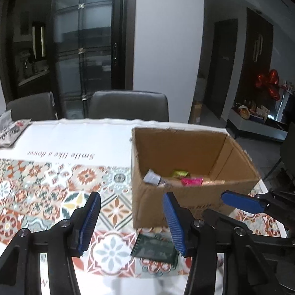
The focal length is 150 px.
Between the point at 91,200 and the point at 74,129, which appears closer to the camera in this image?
the point at 91,200

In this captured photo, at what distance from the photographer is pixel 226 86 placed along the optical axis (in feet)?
7.835

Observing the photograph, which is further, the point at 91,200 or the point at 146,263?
the point at 146,263

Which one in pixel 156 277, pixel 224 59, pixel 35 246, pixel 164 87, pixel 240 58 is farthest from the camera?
pixel 224 59

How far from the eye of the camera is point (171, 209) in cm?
9.8

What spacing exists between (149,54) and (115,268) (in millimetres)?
1370

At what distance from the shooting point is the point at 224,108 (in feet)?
8.211

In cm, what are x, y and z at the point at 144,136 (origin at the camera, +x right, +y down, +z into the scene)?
(-0.5, -2.2, 30.7)

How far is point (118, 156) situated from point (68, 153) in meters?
0.167

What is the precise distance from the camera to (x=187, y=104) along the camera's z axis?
4.653 feet

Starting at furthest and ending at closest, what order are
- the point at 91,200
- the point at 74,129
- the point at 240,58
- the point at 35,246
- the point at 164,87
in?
1. the point at 240,58
2. the point at 164,87
3. the point at 74,129
4. the point at 91,200
5. the point at 35,246

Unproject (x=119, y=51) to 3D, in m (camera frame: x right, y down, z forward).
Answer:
(-0.231, -0.888, 1.144)

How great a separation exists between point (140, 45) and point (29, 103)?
96.9 centimetres

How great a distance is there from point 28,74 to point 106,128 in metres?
2.827

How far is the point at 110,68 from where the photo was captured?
125.3 cm

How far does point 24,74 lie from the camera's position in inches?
70.86

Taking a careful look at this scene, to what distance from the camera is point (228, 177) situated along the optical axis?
321mm

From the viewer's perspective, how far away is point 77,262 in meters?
0.195

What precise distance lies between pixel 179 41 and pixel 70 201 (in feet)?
4.495

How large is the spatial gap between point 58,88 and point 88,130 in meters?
1.146

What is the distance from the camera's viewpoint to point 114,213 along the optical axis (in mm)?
299

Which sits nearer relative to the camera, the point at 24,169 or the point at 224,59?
the point at 24,169

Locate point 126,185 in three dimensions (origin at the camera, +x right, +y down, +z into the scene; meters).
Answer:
(-0.053, 0.096, 0.367)
